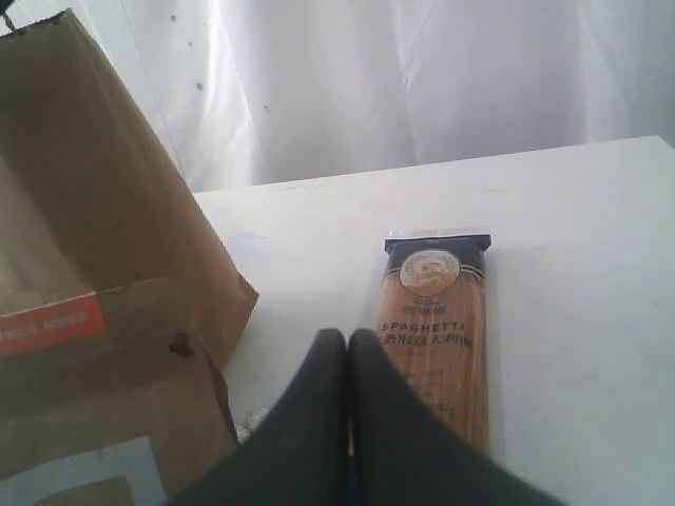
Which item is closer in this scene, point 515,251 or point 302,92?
point 515,251

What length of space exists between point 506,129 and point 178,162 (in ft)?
1.796

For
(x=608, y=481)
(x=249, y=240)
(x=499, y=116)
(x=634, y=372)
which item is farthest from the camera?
(x=499, y=116)

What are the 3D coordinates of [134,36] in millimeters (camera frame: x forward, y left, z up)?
(816, 314, 302)

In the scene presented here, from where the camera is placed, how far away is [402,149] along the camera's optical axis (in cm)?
81.2

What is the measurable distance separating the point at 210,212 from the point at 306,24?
0.300 metres

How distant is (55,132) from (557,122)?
2.176ft

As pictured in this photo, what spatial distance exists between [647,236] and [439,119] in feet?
1.206

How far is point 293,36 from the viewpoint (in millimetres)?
756

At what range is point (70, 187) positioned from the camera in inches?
12.39

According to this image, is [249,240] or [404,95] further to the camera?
[404,95]

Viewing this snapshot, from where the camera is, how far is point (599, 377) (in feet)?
1.142

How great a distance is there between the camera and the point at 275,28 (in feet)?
2.476

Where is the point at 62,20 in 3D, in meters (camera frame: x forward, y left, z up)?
(0.288, 0.150, 0.115)

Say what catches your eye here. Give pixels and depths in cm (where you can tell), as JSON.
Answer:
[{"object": "packet", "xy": [435, 328], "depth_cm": 38.1}, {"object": "pouch", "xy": [96, 391]}]

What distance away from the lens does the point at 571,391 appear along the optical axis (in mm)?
341

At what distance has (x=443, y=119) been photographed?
2.553ft

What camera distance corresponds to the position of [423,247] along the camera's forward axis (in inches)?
18.72
